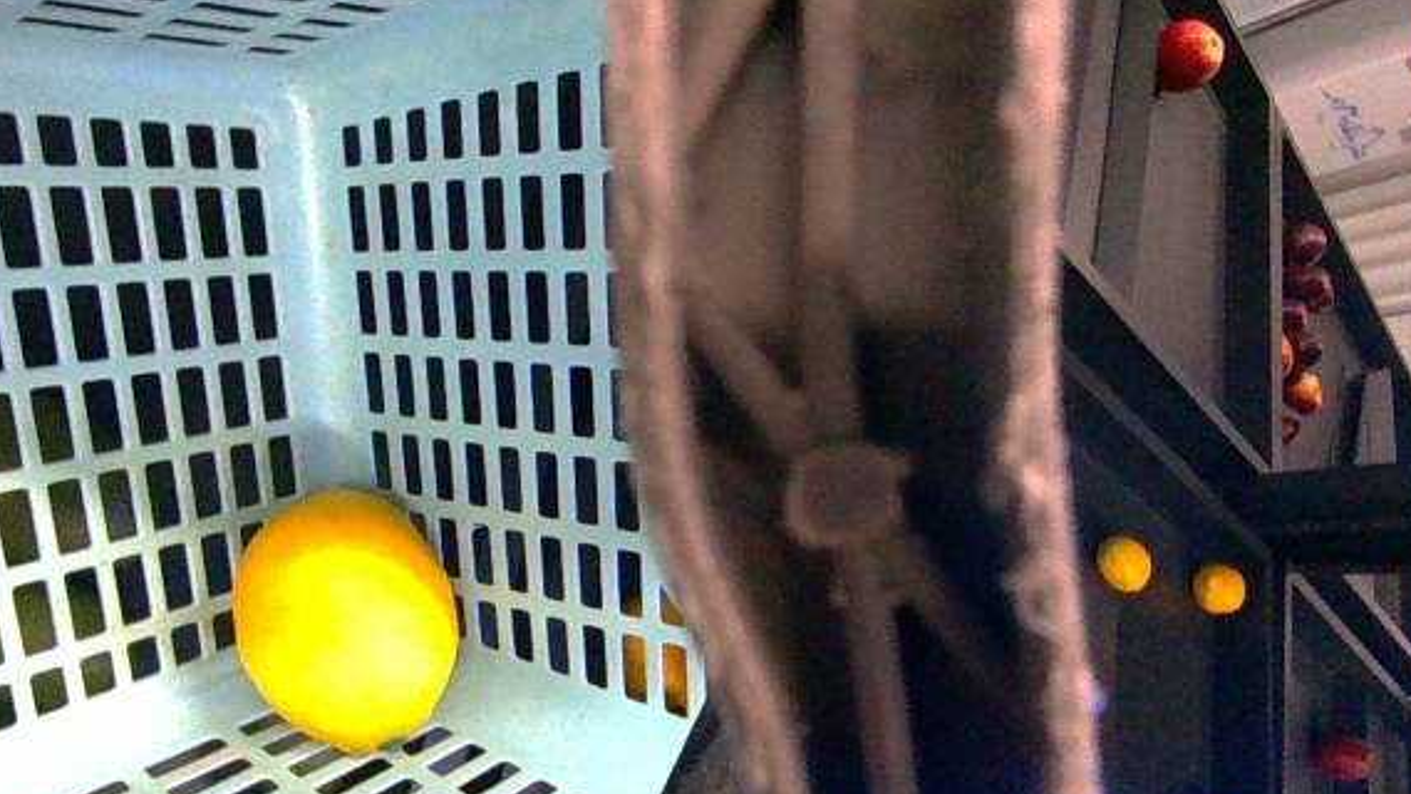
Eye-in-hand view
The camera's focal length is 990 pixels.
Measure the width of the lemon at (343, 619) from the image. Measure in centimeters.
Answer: about 6.4 cm
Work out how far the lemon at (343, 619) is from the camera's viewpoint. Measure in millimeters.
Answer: about 291 mm
